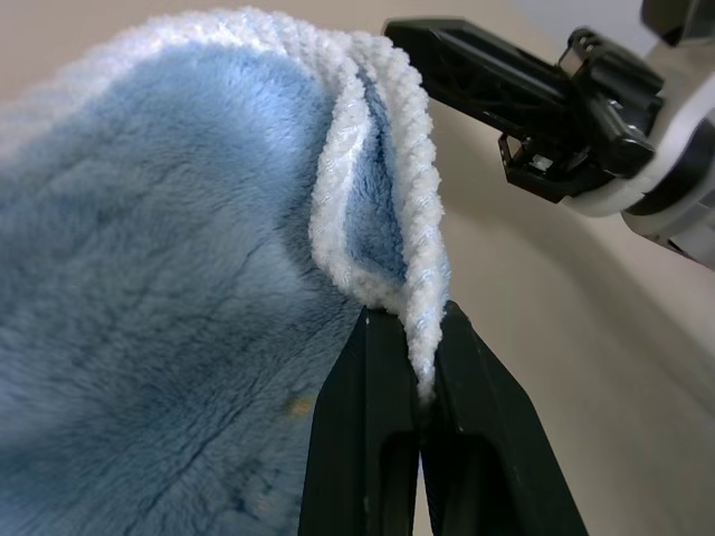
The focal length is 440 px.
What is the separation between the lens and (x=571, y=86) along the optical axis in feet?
0.494

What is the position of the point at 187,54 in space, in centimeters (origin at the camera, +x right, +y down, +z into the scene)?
(-3.7, -4.6, 9.4)

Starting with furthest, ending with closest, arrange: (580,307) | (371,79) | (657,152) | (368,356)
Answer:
(580,307) → (657,152) → (371,79) → (368,356)

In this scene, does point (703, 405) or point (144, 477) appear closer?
point (144, 477)

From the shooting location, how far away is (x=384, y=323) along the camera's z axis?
7.3 cm

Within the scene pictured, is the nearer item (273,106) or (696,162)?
(273,106)

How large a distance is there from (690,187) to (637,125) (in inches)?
1.54

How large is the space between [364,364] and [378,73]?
2.62 inches

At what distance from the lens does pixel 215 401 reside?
0.274ft

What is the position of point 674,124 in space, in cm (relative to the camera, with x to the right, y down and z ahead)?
(10.3, -4.7, 14.1)

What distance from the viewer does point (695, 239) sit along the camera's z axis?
17.1 cm

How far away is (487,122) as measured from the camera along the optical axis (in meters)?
0.160

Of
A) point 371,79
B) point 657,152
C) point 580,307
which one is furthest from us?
point 580,307

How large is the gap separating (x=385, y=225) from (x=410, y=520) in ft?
0.169

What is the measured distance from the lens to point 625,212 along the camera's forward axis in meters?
0.182

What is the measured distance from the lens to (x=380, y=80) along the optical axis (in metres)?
0.097

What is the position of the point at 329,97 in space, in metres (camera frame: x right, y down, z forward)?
(-0.007, -0.041, 0.105)

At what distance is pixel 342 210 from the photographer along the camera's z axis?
87 millimetres

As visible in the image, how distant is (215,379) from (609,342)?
235 millimetres

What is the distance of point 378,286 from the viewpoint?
0.260 feet

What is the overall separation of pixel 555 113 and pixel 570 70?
0.018 meters

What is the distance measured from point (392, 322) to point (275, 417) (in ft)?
0.099

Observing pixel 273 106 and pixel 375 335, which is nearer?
pixel 375 335
